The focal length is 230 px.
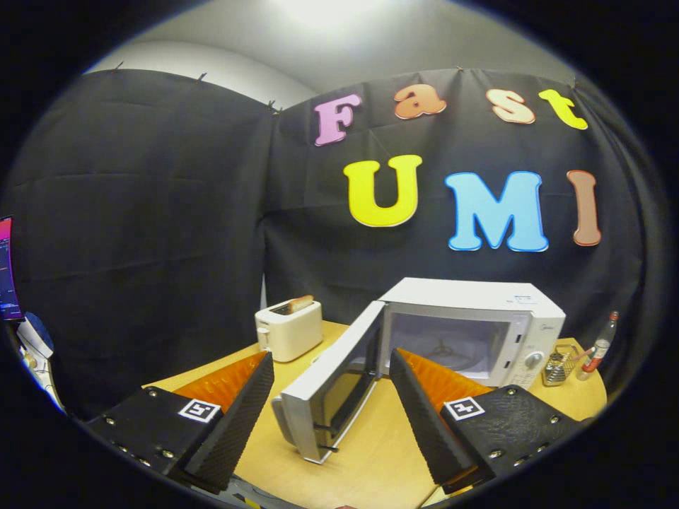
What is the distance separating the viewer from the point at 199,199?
79.3 cm

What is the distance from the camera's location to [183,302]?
724 mm

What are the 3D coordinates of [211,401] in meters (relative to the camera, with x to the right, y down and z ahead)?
(-0.056, 0.074, 0.070)

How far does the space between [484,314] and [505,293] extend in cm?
16.6

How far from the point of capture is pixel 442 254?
73.0 centimetres

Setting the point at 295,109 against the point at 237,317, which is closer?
the point at 237,317

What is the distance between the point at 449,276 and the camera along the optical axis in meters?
0.718

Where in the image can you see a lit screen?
[5,269]

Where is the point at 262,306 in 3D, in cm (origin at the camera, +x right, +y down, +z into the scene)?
(-37.2, 28.8, 105.6)

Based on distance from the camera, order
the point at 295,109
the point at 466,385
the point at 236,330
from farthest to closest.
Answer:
1. the point at 295,109
2. the point at 236,330
3. the point at 466,385

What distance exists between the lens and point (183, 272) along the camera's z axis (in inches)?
29.03

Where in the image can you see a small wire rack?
[556, 367]

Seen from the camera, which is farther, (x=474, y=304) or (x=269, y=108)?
(x=269, y=108)

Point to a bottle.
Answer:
(597, 353)

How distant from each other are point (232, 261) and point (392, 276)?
666 millimetres

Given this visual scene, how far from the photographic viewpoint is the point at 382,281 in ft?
2.756

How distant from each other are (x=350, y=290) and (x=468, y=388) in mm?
830

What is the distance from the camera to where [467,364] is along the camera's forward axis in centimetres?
40.4

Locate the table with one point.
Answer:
(380, 452)

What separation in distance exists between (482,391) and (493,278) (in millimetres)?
710

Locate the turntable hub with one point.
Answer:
(443, 348)

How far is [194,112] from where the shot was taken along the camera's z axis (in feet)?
2.284

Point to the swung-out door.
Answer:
(327, 385)
